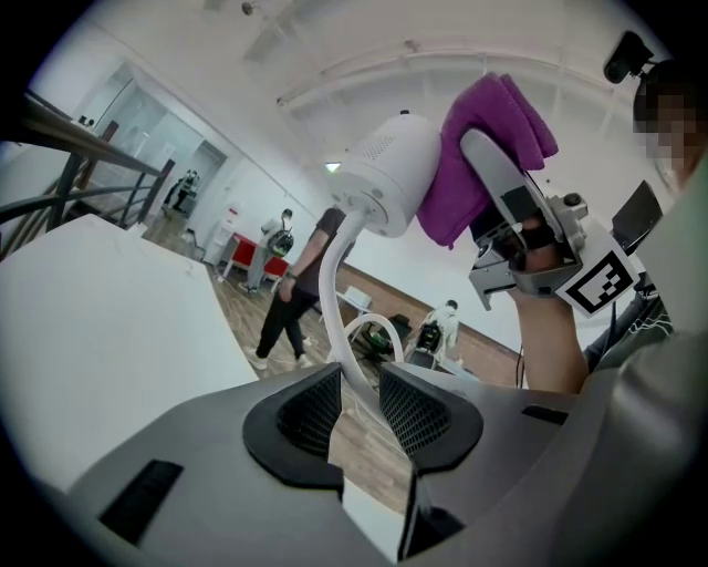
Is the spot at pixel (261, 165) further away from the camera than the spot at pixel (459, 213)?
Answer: Yep
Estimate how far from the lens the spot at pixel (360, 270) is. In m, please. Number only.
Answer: 4.17
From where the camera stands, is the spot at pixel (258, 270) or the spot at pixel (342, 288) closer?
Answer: spot at pixel (258, 270)
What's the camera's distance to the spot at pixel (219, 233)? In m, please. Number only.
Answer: 2.77
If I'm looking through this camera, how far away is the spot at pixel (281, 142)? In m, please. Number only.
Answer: 3.12
